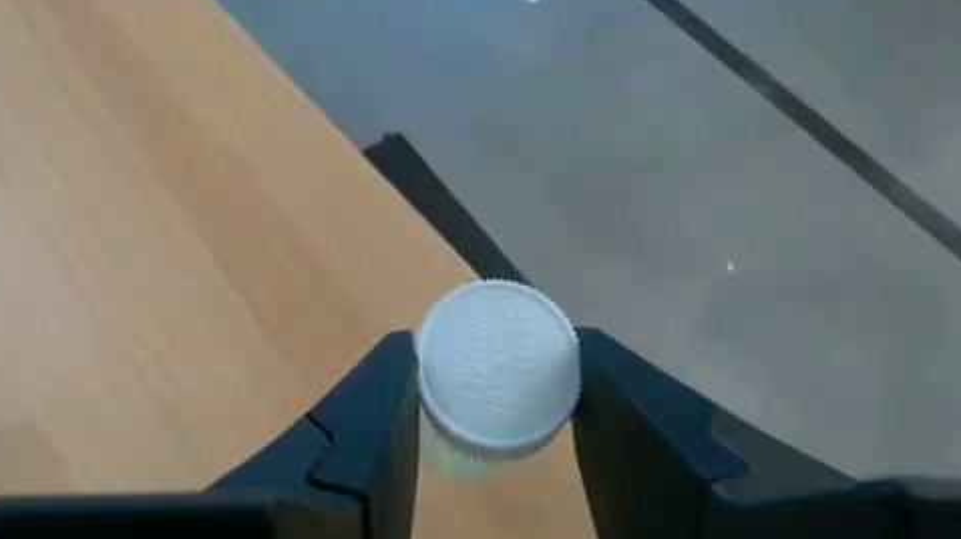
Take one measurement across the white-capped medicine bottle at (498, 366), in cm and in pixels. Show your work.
Physical span ≈ 2.8 cm
Edge pixels: (494, 280), (503, 462)
Span in the image = √((503 - 494)² + (462 - 280)²) = 182 px
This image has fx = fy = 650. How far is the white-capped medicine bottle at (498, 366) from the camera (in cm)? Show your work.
Depth = focal length × physical span / span in the image = 650 × 2.8 / 182 = 10.0 cm
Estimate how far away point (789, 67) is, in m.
1.66
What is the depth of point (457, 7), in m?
1.65
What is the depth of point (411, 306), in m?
0.19
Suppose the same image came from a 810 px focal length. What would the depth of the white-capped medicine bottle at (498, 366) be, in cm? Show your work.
Depth = focal length × physical span / span in the image = 810 × 2.8 / 182 = 12.5 cm
